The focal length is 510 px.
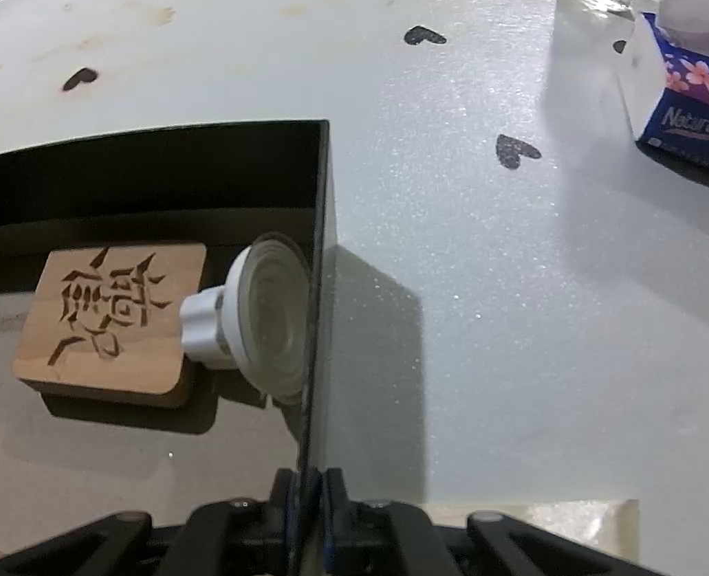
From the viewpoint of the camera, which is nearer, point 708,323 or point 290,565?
point 290,565

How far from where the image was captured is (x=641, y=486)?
0.161 meters

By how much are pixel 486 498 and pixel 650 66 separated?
0.794 feet

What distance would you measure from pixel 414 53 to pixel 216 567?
300mm

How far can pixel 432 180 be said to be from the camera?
0.236 m

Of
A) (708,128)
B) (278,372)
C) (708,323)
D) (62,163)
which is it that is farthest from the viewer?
(708,128)

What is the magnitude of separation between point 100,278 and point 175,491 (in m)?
0.088

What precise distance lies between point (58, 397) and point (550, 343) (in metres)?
0.199

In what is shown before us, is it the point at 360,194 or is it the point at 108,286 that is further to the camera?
the point at 360,194

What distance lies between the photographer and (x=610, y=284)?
207 millimetres

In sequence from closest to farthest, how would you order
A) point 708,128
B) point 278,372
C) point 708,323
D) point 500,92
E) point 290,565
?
1. point 290,565
2. point 278,372
3. point 708,323
4. point 708,128
5. point 500,92

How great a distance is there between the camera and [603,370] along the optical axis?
186 millimetres

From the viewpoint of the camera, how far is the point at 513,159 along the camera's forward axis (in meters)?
0.244

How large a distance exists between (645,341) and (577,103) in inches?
6.06

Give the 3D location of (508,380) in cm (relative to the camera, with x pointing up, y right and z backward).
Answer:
(-3.3, 5.8, -18.4)

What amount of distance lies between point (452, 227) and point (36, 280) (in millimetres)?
193

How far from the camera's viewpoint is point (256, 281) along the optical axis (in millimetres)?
145

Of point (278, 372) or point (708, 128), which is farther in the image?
point (708, 128)

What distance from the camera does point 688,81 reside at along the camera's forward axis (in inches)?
8.17

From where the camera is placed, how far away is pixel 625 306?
201 millimetres

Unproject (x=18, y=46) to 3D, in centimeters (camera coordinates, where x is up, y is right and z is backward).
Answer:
(22.6, -28.5, -34.3)

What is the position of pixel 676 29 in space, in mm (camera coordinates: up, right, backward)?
(147, 178, -214)

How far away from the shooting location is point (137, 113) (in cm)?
27.1
